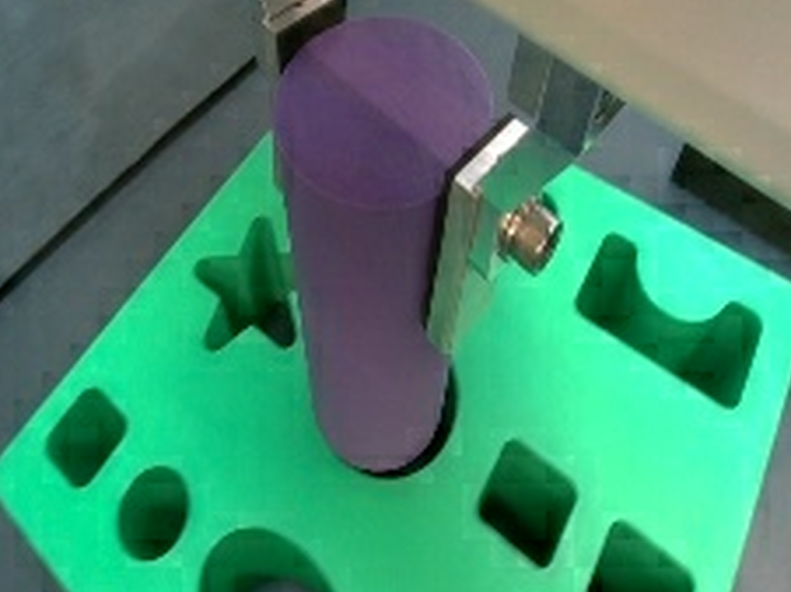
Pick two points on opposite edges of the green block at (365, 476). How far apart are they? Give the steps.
Physical size: about 26.5 cm
Endpoints: (11, 444), (750, 511)
Size in the image = sqrt((750 - 11)^2 + (511 - 444)^2) = 742 px
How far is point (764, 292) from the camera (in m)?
0.211
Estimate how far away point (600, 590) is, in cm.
21.2
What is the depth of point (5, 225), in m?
0.306
